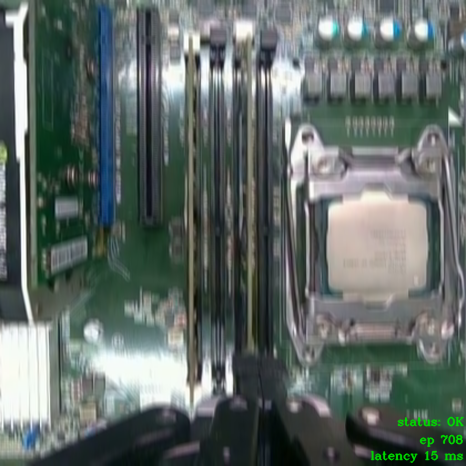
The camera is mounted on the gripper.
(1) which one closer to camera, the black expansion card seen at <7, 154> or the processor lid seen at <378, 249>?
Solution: black expansion card
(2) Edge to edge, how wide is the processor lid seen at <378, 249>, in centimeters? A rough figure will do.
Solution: 4
